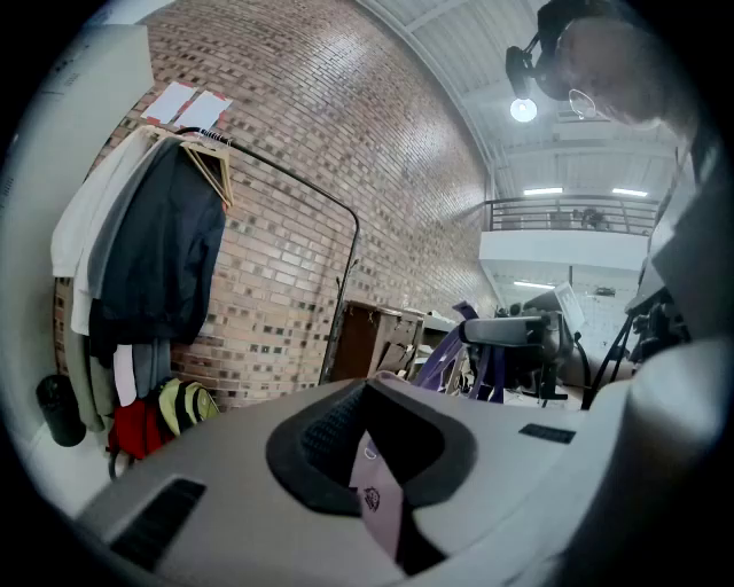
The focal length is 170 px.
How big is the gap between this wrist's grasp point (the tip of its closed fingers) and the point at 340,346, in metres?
1.150

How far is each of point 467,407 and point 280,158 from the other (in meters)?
1.249

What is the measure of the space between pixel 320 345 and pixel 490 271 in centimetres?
444.4

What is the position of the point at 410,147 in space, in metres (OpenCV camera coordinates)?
(0.452, -1.572, 1.509)

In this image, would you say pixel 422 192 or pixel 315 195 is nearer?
pixel 315 195

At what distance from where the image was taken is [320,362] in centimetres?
115.8

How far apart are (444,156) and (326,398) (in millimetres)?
3039

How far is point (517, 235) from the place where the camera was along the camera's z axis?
287.9 centimetres

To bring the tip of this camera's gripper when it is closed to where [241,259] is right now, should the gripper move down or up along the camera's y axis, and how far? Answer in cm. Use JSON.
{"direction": "up", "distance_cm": 22.8}

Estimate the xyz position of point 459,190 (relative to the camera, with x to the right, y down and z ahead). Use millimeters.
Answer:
(1495, -1679, 2401)

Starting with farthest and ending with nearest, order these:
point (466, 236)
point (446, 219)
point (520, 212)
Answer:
point (520, 212), point (466, 236), point (446, 219)

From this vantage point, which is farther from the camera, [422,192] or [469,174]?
[469,174]

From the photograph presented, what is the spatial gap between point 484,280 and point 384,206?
373.9cm

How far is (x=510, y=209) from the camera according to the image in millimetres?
3188

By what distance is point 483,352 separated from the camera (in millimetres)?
190

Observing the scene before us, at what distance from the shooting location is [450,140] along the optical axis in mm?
2133

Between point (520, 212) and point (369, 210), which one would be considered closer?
point (369, 210)

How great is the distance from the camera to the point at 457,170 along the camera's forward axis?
7.586ft

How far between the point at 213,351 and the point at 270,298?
430 millimetres

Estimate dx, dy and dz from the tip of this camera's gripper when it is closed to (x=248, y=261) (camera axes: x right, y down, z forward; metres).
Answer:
(-0.638, -0.218, 0.690)

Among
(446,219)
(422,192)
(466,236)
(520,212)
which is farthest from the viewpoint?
(520,212)

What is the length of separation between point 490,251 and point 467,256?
96.1 centimetres

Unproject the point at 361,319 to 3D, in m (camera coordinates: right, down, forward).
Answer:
(-0.038, 0.161, 1.055)

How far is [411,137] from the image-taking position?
1.502 meters

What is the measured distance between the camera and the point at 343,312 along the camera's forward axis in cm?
121.3

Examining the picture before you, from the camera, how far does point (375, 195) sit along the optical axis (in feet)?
4.257

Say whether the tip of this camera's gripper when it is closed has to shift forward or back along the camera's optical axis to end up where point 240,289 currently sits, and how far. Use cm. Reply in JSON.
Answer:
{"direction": "forward", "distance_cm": 68.0}
